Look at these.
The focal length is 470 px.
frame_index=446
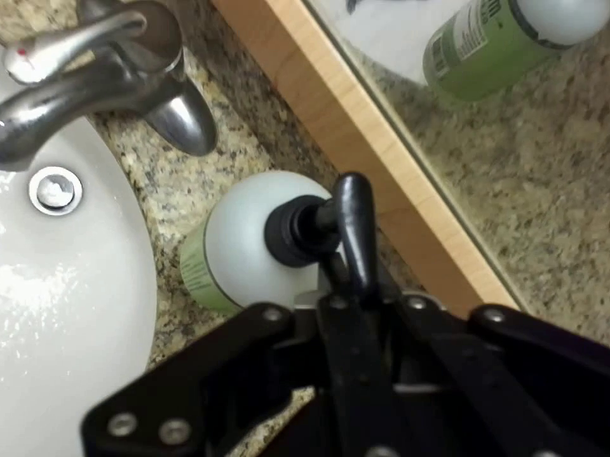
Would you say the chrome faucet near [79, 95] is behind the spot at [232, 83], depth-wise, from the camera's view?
no

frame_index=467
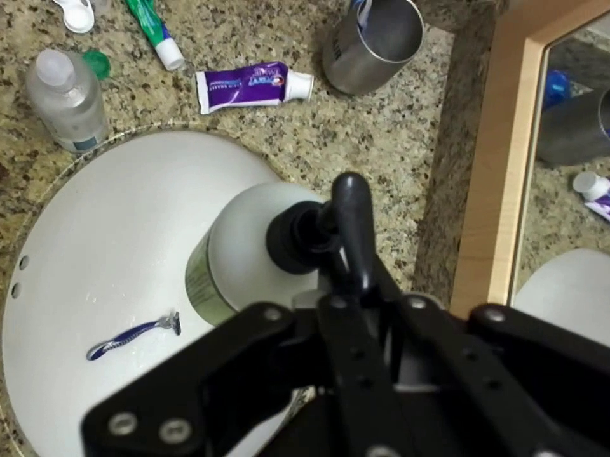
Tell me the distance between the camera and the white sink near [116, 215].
506mm

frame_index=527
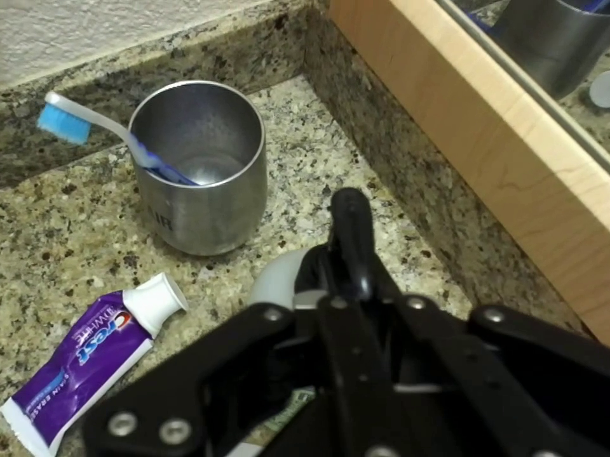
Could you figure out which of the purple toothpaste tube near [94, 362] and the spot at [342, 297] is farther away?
the purple toothpaste tube near [94, 362]

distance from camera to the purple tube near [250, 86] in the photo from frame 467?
525mm

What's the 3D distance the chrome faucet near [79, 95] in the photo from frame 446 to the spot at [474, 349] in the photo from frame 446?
287mm

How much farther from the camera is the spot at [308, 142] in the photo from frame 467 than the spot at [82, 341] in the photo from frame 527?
293mm

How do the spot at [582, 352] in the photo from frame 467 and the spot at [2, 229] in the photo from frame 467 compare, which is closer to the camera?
the spot at [582, 352] in the photo from frame 467

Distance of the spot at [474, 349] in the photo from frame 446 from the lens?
103mm

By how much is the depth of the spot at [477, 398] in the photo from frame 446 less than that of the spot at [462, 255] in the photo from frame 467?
437mm

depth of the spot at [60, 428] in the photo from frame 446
418mm

